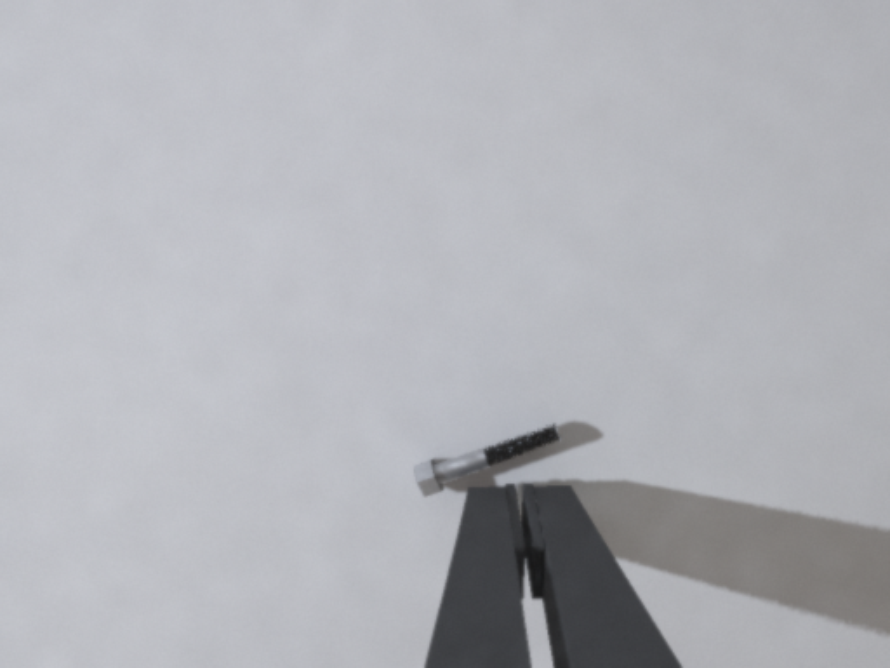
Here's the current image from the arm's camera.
Q: Give me the side offset to the bolt, measured from the fingertips. Report lengths in cm.
A: 0.6 cm left to line up with the bolt.
Q: Check whether the end effector's approach axis comes within 3 cm of the spot at pixel x=866, y=522.
A: no
Q: How far must you still advance to be level with the spot at pixel x=866, y=522? Report lengths in cm.
A: Close to 0.5 cm.
